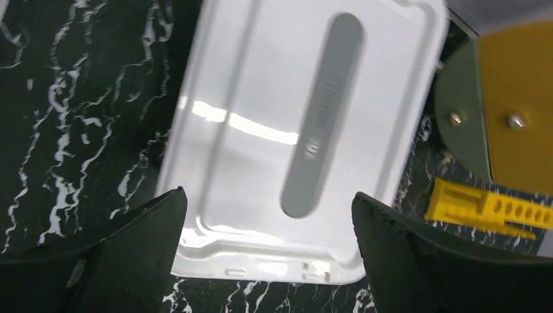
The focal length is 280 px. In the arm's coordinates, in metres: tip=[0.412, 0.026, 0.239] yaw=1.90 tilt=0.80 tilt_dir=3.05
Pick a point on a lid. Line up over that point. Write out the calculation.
Lid: pixel (310, 71)
Spot straight below the gripper: (234, 170)
Error right in the picture ≈ 0.060 m
Error up in the picture ≈ 0.074 m
Picture right, in the arm's axes = (cos(yaw), sin(yaw)) = (cos(1.90), sin(1.90)) = (-0.323, 0.946)
Picture up, in the arm's axes = (-sin(yaw), cos(yaw)) = (-0.946, -0.323)
Move = error right * picture right + error up * picture up = 0.060 * (-0.323, 0.946) + 0.074 * (-0.946, -0.323) = (-0.089, 0.033) m
Target = tip + move = (0.412, 0.026) + (-0.089, 0.033) = (0.323, 0.059) m
Distance to move = sqrt((-0.089)^2 + 0.033^2) = 0.095 m
Lined up before the move (within 0.02 m)? 0.095 >= 0.02, so no
